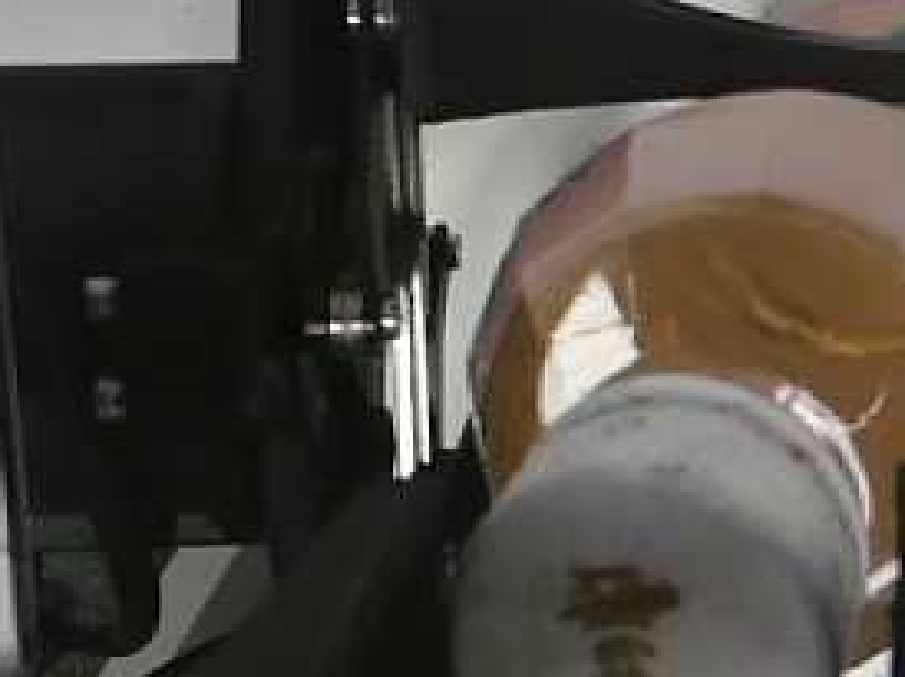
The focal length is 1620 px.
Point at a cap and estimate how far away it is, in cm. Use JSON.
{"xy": [652, 629], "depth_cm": 11.2}
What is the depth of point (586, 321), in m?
0.154
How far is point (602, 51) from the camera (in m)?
0.206
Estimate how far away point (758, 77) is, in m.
0.210
